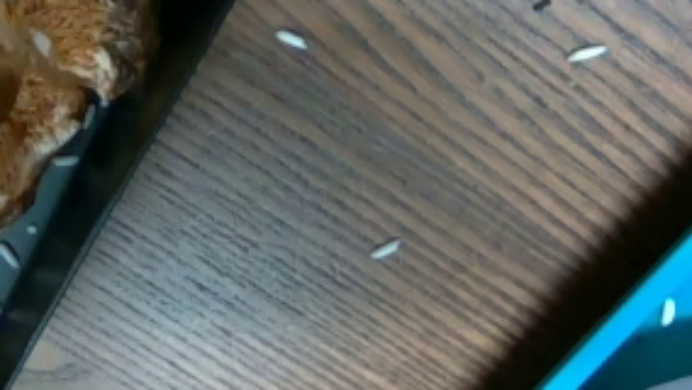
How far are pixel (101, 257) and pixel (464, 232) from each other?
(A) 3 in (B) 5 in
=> (A) 3 in
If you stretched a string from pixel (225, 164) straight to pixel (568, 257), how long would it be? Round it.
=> 3 in
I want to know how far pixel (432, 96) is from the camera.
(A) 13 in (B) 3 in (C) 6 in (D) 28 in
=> (C) 6 in
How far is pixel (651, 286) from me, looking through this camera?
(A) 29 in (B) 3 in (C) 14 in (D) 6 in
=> (D) 6 in
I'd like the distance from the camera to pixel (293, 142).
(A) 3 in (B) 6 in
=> (B) 6 in
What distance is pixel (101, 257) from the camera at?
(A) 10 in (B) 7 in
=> (B) 7 in
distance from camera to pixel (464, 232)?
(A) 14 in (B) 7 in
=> (B) 7 in
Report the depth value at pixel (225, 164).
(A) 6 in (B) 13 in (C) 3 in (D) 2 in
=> (A) 6 in
